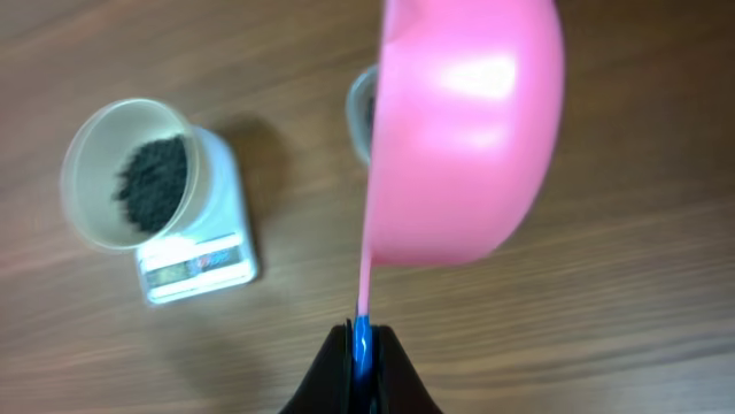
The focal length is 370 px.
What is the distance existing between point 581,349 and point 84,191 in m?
0.578

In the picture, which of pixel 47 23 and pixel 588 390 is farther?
pixel 47 23

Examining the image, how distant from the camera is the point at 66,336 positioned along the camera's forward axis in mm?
524

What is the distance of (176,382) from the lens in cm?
47.9

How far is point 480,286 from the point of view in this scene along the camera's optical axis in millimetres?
410

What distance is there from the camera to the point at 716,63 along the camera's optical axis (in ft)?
1.255

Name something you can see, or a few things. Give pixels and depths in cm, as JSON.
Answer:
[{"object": "pink scoop", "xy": [459, 128], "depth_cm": 8.4}]

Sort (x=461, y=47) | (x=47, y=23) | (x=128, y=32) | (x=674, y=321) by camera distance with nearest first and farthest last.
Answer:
1. (x=461, y=47)
2. (x=674, y=321)
3. (x=128, y=32)
4. (x=47, y=23)

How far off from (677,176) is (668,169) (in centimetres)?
1.0

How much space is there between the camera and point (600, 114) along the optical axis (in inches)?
15.82

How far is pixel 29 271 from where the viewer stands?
55.0 cm

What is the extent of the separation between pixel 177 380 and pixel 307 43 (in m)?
0.470

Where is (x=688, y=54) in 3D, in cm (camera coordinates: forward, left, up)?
(38.9, -34.2, 16.0)

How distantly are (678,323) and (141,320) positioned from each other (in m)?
0.627

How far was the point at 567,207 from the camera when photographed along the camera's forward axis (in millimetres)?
399

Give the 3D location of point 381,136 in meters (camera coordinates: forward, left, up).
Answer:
(0.084, -0.004, 0.016)

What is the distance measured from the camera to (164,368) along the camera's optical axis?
0.485 m

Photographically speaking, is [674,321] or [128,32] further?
[128,32]
